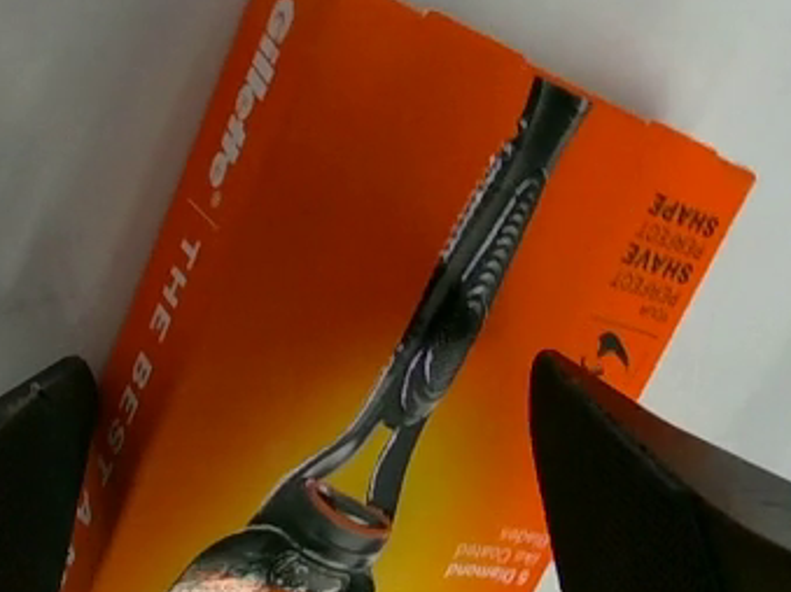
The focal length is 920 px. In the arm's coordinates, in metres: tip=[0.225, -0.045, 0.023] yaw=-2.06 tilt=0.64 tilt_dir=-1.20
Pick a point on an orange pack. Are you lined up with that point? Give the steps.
Orange pack: pixel (311, 555)
Spot straight below the gripper: (302, 371)
Offset right in the picture ~ -0.002 m
Offset up in the picture ~ -0.033 m
Picture right, in the arm's axes = (cos(yaw), sin(yaw)) = (cos(-2.06), sin(-2.06)) = (-0.470, -0.883)
Picture up, in the arm's axes = (-sin(yaw), cos(yaw)) = (0.883, -0.470)
Move = offset right * picture right + offset up * picture up = -0.002 * (-0.470, -0.883) + (-0.033) * (0.883, -0.470) = (-0.028, 0.017) m
New position = tip + move = (0.225, -0.045) + (-0.028, 0.017) = (0.197, -0.028) m
Length of the move = sqrt((-0.028)**2 + 0.017**2) = 0.033 m
Lined up (within 0.02 m)? 0.033 >= 0.02, so no
